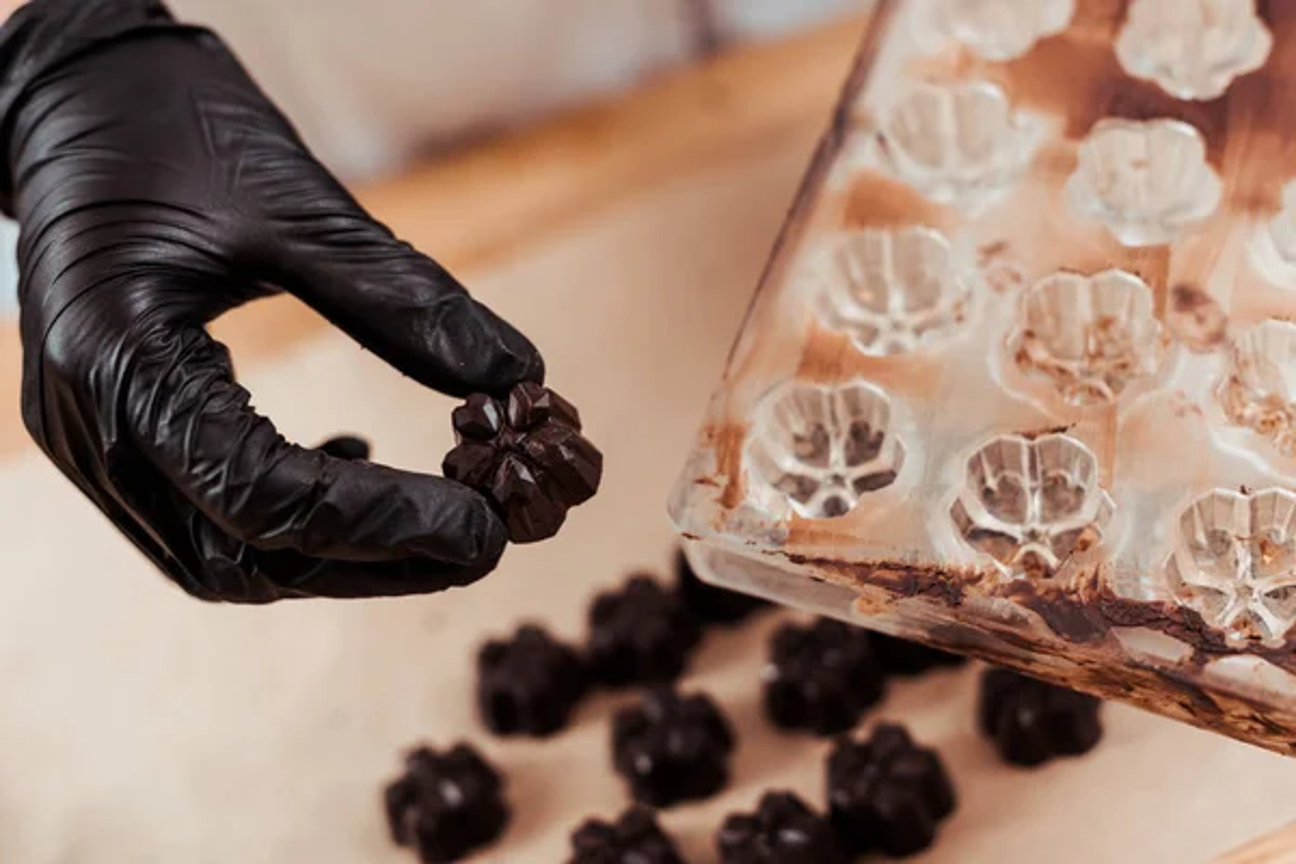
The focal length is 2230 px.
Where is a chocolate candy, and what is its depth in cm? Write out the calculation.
Location: (525, 459)
Endpoints: (467, 400), (573, 506)
Size in the image = √((573 - 467)² + (506 - 400)²) = 150 px
Real size ≈ 2.6 cm
Distance from the camera = focal length × real size / size in the image = 2230 × 2.6 / 150 = 38.7 cm
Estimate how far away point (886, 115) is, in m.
0.472
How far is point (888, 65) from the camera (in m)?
0.481
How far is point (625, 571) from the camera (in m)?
0.537
